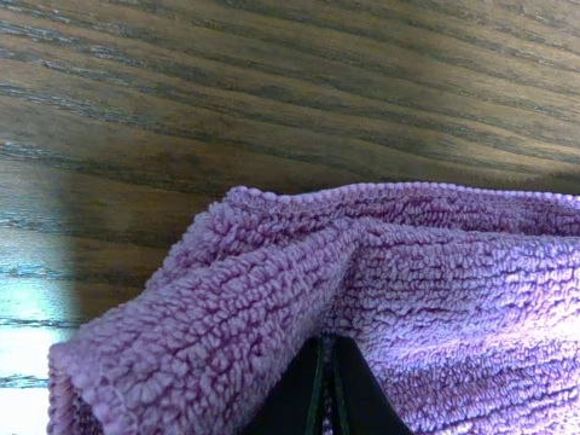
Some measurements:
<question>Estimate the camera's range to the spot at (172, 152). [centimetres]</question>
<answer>approximately 8 centimetres</answer>
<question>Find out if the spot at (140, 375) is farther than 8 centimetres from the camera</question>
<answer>no</answer>
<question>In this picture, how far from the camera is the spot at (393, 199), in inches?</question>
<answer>approximately 4 inches</answer>
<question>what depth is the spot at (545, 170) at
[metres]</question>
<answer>approximately 0.11 metres</answer>
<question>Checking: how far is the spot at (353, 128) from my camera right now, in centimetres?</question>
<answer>approximately 9 centimetres</answer>
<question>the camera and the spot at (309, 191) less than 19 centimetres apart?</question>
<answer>yes</answer>
